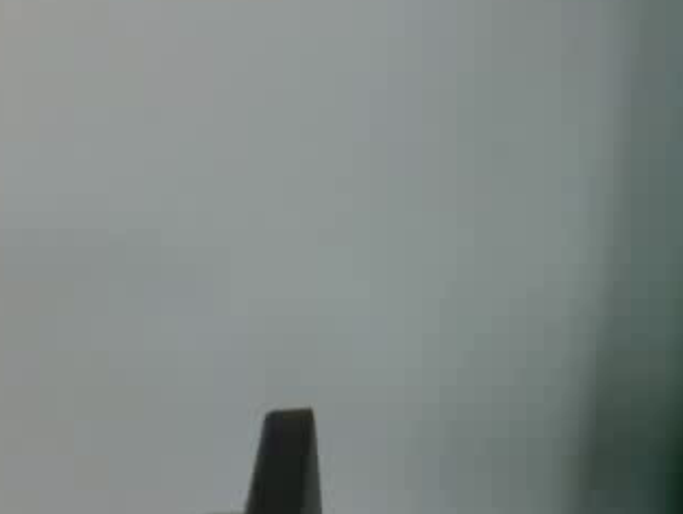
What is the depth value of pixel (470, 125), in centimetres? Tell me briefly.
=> Roughly 63 centimeters from the viewpoint.
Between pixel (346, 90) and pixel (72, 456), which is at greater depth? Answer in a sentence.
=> Pixel (346, 90) is the more distant one.
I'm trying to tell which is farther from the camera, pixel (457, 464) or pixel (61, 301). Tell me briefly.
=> Pixel (457, 464), by depth.
